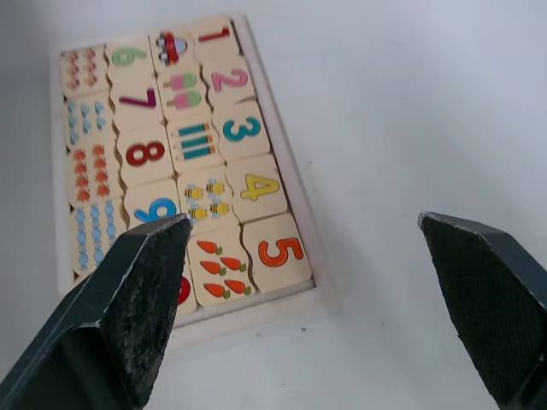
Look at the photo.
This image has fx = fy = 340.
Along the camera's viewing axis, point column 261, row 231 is 0.17 m out.
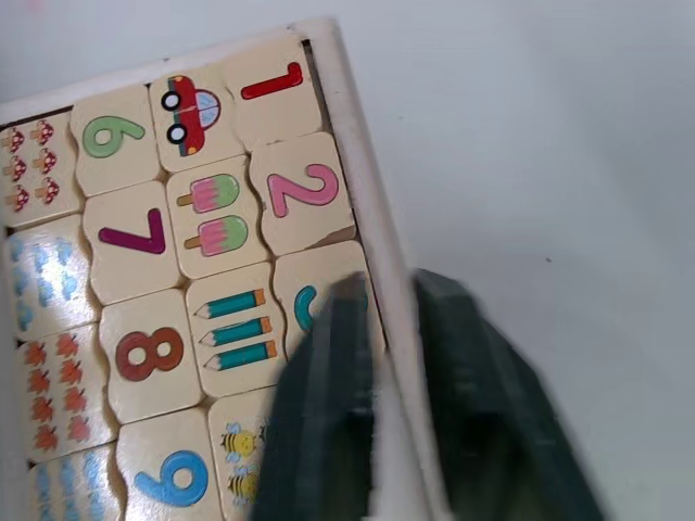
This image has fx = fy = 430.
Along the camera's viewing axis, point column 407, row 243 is 0.13 m out.
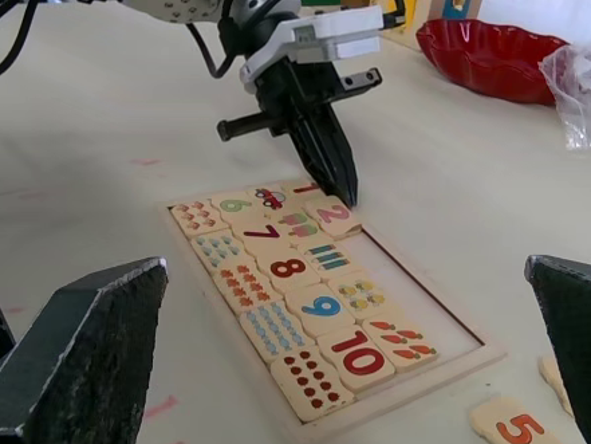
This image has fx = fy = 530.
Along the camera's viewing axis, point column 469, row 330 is 0.28 m out.
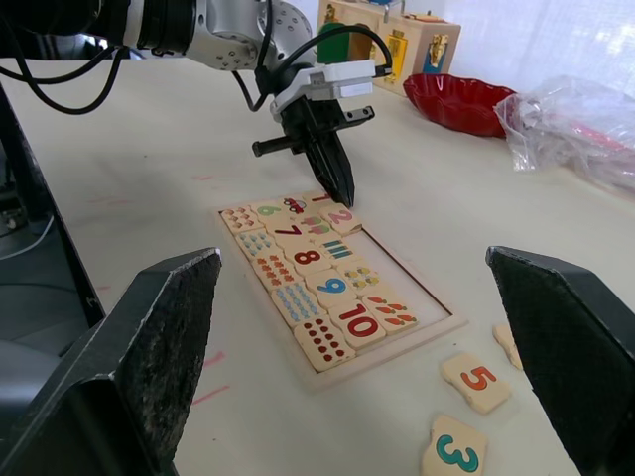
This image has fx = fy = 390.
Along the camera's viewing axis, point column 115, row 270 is 0.28 m out.
